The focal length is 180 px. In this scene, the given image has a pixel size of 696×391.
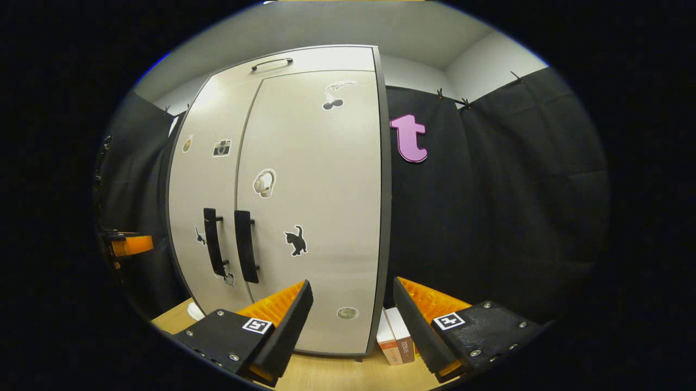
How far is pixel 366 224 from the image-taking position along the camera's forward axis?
0.280m

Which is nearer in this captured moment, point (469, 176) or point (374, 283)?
point (374, 283)

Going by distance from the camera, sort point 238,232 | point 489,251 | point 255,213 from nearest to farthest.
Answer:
point 238,232 < point 255,213 < point 489,251

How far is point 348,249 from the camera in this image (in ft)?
0.912

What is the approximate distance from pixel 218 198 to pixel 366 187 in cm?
28.3

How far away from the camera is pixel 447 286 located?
71.3 cm

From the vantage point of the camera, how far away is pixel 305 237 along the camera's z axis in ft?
0.900

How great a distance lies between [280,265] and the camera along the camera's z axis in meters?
0.271

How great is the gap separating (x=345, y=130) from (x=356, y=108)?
62mm

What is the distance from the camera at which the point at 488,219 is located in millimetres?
678

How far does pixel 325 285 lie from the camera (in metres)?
0.275

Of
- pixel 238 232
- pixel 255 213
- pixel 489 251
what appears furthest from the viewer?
pixel 489 251

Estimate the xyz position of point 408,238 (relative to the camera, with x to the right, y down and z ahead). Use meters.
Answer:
(0.276, 0.203, 0.749)

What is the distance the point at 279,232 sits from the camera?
27.2 cm

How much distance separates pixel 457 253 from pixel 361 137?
825 millimetres

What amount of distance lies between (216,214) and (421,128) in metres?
0.942

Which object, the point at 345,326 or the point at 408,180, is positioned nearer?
the point at 345,326

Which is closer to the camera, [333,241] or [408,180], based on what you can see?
[333,241]

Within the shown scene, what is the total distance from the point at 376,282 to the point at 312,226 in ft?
0.533

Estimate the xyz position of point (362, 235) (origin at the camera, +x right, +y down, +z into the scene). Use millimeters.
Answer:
(23, 67, 280)

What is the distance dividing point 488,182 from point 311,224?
90.7cm

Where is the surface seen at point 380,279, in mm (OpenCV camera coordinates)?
(58, 165, 281)

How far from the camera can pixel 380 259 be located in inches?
11.07
